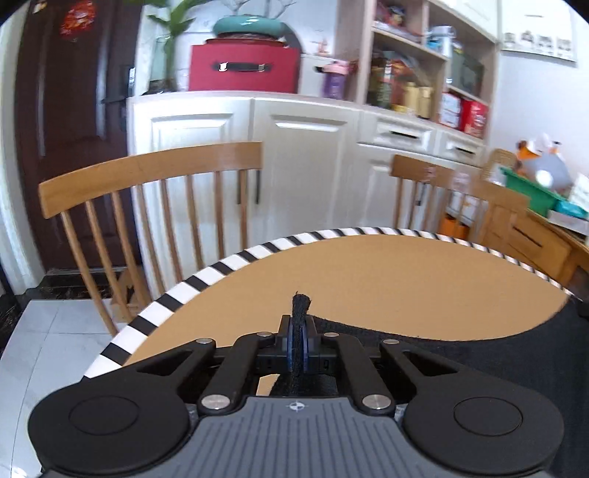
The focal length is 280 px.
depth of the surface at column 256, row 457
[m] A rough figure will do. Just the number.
0.04
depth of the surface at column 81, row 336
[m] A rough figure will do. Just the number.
1.03
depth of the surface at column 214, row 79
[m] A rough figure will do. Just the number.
0.79
